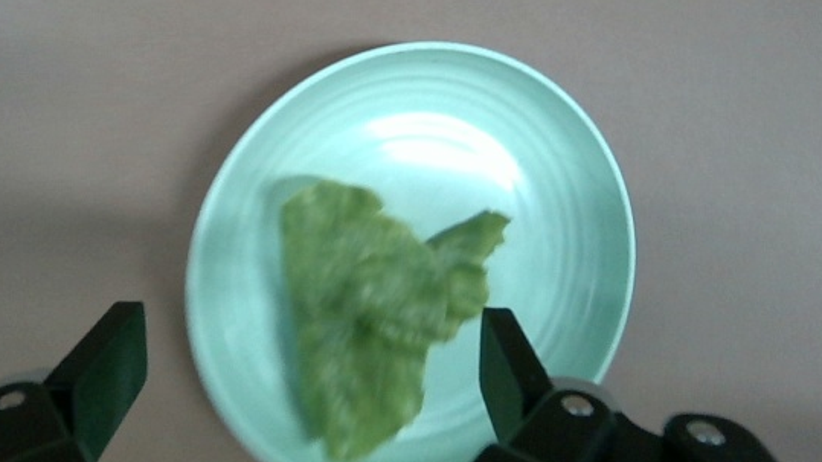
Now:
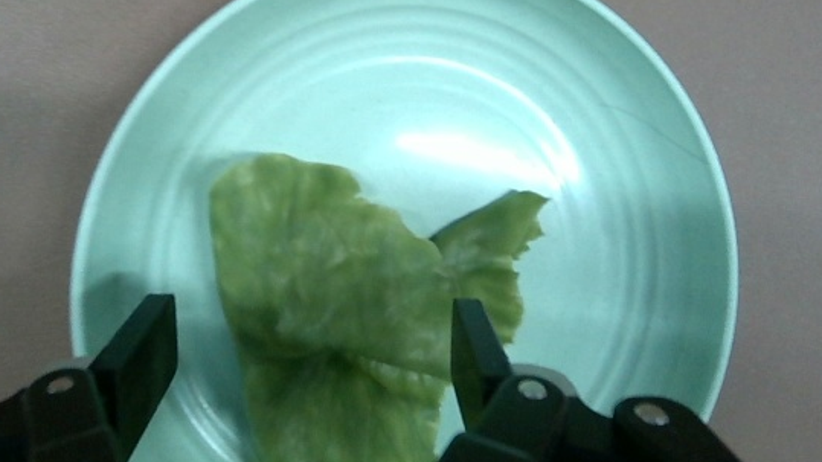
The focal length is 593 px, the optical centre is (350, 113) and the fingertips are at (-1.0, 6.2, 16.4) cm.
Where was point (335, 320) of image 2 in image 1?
[361, 296]
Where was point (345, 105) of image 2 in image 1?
[374, 144]
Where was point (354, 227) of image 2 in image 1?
[378, 234]
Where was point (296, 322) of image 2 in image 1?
[335, 295]
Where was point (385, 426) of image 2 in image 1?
[391, 369]
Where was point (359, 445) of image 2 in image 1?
[374, 382]
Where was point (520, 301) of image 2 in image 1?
[488, 288]
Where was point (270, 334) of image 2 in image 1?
[317, 303]
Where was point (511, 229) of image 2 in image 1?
[484, 238]
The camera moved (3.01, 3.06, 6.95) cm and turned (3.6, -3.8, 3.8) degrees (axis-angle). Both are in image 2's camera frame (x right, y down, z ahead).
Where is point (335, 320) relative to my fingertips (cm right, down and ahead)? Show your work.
In image 1: (361, 296)
Lens distortion: small
Without the rotation = (361, 296) rotated by (-3.6, 3.8, -3.8) degrees = (415, 336)
Parallax in x = 415 - 335 = 80 px
Pixels from centre = 415 - 350 = 65 px
Depth = (focal length · move right - pixels from centre · move ahead) / parallax = (593 · 3.01 - 65 · 6.95) / 80 = (1784.93 - 451.75) / 80 = 1333.18 / 80 = 16.7 cm
Right of the camera = (x - centre x) · depth / focal length = (335 - 350) · 16.7 / 593 = -0.4 cm
Down from the camera = (y - centre y) · depth / focal length = (320 - 113) · 16.7 / 593 = 5.8 cm
From the fingertips = (right, down, depth) - fingertips = (-0.4, 5.8, 16.7) - (-1.0, 6.2, 16.4) = (0.6, -0.4, 0.3) cm
Is that point where the fingertips would close? yes
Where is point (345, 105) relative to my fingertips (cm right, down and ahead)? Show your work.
In image 1: (374, 144)
Lens distortion: small
Without the rotation = (374, 144) rotated by (-3.6, 3.8, -3.8) degrees = (417, 179)
Parallax in y = 179 - 105 = 74 px
Pixels from centre = 179 - 113 = 66 px
Depth = (focal length · move down - pixels from centre · move ahead) / parallax = (593 · 3.06 - 66 · 6.95) / 74 = (1814.58 - 458.7) / 74 = 1355.88 / 74 = 18.3 cm
Right of the camera = (x - centre x) · depth / focal length = (345 - 350) · 18.3 / 593 = -0.2 cm
Down from the camera = (y - centre y) · depth / focal length = (105 - 113) · 18.3 / 593 = -0.2 cm
From the fingertips = (right, down, depth) - fingertips = (-0.2, -0.2, 18.3) - (-1.0, 6.2, 16.4) = (0.8, -6.4, 1.9) cm
Is that point where the fingertips would close? no
